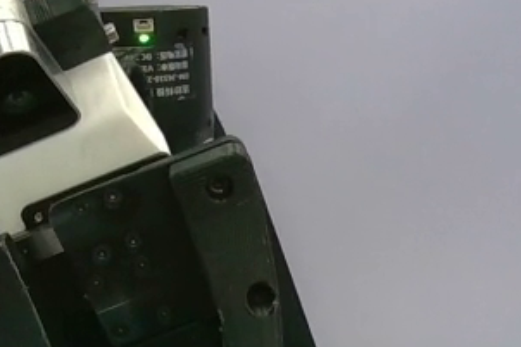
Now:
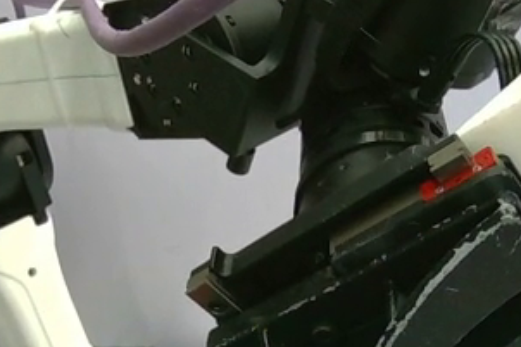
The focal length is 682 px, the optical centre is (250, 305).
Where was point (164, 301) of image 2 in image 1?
hidden
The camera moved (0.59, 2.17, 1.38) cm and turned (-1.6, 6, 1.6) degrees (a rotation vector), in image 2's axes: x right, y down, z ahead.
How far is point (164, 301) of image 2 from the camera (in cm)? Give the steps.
Same point in image 1: hidden, so can't triangulate
Estimated depth ≈ 78.2 cm
